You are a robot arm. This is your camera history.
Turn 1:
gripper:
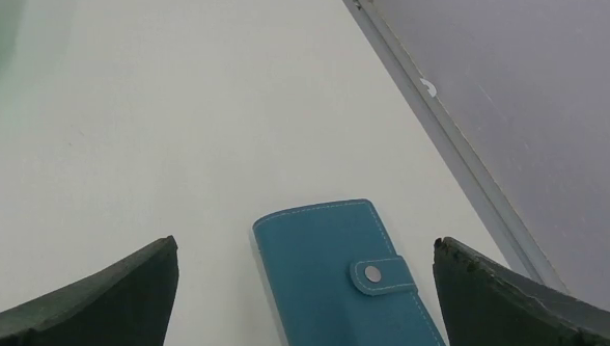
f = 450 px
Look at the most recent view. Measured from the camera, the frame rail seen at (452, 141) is 419 millimeters away.
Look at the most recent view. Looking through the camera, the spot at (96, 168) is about 279 millimeters away.
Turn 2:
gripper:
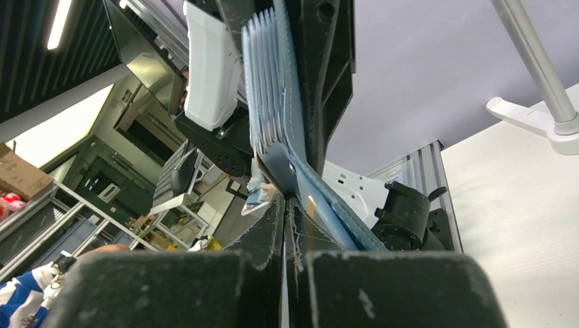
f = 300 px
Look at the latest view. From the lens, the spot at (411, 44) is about 566 millimeters away.
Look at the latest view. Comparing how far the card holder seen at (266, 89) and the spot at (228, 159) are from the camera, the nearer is the card holder seen at (266, 89).
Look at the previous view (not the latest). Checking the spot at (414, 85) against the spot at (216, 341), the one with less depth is the spot at (216, 341).
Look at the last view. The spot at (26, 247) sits 2961 millimeters from the camera.
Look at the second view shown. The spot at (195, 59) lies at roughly 342 millimeters from the camera.
